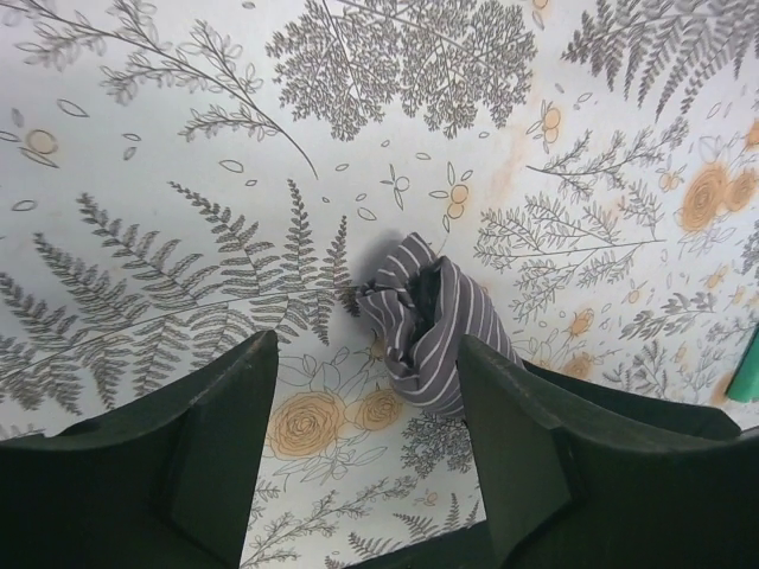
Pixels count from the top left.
Input: How far in the gripper's pointing direction does the striped cloth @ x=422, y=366 lie beyond the fingertips (inches)?
Output: 0.4
Input: Exercise: find the lateral displacement from the fingertips to the striped cloth. Report lengths in inches. Positive means right.
Output: 0.8
Input: By how much, and which way, is the green organiser bin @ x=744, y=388 off to the side of the gripper (inches)? Use signs: + is right.
Output: 13.4
Input: Along the direction of approach, how far does the green organiser bin lie ahead of the tips (inches)?
Output: 4.6
